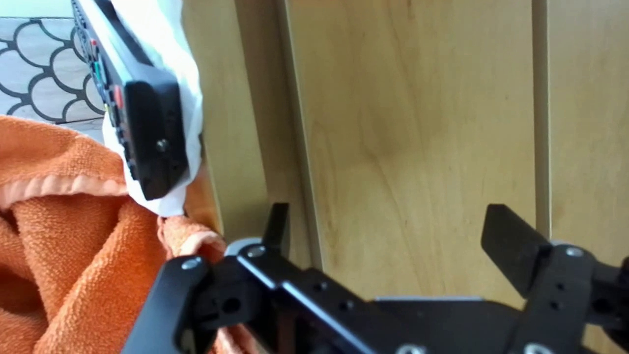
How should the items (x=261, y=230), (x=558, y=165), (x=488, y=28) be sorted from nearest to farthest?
1. (x=261, y=230)
2. (x=488, y=28)
3. (x=558, y=165)

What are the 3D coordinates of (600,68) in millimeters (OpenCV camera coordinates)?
(271, -106, 345)

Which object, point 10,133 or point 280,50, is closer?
point 280,50

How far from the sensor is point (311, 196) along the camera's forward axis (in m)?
0.176

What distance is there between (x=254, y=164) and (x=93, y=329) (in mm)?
100

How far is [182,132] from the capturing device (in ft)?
0.446

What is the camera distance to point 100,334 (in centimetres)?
15.7

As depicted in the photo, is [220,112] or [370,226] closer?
[220,112]

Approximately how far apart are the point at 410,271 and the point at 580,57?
0.849 feet

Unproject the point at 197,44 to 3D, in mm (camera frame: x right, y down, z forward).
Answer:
(-43, -49, 131)

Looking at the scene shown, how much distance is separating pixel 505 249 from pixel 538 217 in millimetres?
203

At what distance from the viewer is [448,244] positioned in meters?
0.241

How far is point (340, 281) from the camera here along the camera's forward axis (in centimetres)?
19.2

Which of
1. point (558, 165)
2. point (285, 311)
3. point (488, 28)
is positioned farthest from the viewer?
point (558, 165)

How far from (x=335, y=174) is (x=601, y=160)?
339 mm

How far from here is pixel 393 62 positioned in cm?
19.6

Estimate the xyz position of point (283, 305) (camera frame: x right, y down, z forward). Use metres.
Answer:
(-0.009, 0.033, 0.093)

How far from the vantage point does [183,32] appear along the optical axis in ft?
0.408

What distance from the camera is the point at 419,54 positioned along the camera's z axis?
206 millimetres

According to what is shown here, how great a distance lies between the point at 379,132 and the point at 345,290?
0.121m

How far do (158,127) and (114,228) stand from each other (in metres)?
0.109

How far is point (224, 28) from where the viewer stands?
5.44 inches

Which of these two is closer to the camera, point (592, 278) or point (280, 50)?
point (592, 278)
